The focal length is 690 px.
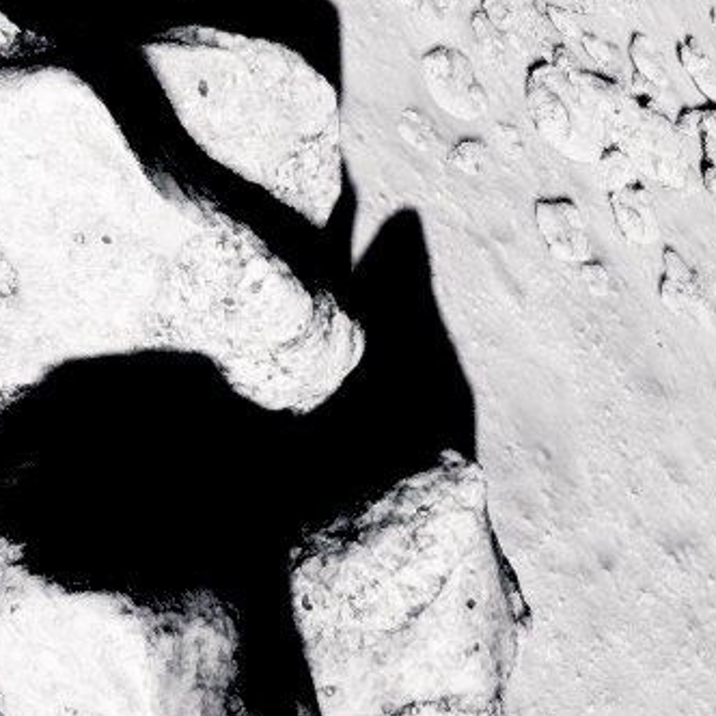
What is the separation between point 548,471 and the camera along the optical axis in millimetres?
7729

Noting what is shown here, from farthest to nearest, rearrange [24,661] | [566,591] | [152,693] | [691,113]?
[691,113] → [566,591] → [24,661] → [152,693]

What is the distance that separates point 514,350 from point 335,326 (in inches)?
161

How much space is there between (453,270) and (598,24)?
21.9 ft

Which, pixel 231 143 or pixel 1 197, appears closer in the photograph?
pixel 1 197

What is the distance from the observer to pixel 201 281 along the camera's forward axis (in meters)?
3.94

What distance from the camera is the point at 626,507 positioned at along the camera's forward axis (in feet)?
27.0

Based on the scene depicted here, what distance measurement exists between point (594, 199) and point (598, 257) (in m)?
0.99

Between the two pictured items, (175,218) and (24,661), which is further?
(175,218)

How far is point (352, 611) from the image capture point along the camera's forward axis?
3898mm

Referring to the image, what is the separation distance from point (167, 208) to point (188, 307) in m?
0.61

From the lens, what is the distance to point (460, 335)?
7.76 meters

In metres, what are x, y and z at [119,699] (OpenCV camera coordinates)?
(-0.95, 1.39, 2.75)

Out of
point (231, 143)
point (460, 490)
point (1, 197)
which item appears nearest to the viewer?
point (1, 197)

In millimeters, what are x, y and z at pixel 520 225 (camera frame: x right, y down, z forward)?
(2139, -1668, 9004)

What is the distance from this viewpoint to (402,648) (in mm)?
3803

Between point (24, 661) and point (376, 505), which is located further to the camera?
point (376, 505)

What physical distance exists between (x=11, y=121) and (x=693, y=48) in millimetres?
13459

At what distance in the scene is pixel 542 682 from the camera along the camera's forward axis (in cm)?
658

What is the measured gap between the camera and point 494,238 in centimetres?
864

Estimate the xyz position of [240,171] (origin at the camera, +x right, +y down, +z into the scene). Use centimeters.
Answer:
(-71, -113, 455)

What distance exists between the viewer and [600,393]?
28.7 ft

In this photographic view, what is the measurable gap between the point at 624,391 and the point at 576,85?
4570 mm
